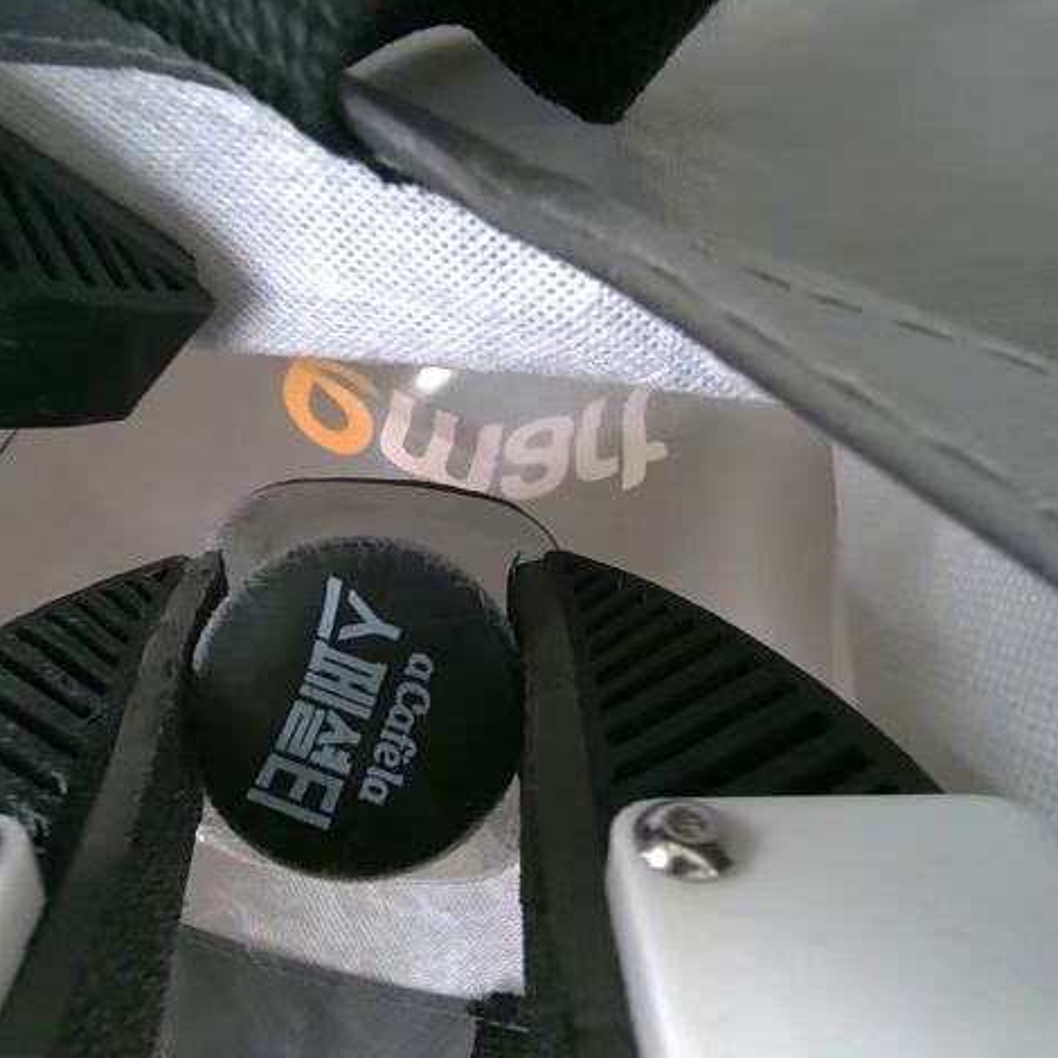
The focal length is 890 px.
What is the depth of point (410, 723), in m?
0.095
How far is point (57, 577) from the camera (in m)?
0.225
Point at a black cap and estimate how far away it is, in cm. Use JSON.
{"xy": [356, 710], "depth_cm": 9.4}
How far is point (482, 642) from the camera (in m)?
0.097
